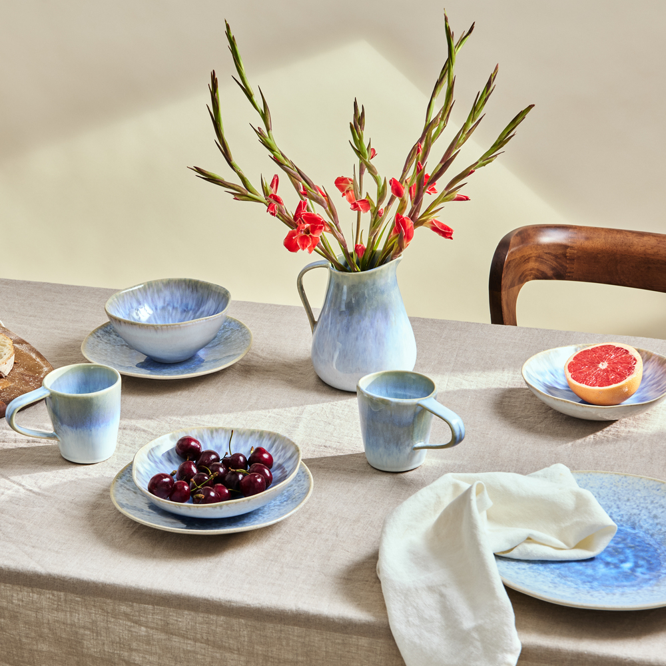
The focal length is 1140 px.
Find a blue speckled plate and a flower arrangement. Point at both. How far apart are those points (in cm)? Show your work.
Blue speckled plate: at (209, 526), depth ~ 121.4 cm
Flower arrangement: at (350, 188), depth ~ 152.3 cm
Offset across the image ~ 42.7 cm
Depth offset = 152.3 - 121.4 = 30.9 cm
Distance = sqrt(offset across the image**2 + depth offset**2) = sqrt(42.7**2 + 30.9**2) = 52.7 cm
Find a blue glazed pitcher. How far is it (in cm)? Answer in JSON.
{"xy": [359, 325], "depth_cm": 151.4}
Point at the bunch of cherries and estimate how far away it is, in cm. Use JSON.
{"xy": [213, 474], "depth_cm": 125.2}
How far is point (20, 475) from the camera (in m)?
1.335
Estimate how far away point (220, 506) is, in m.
1.196
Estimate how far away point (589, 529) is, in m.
1.182
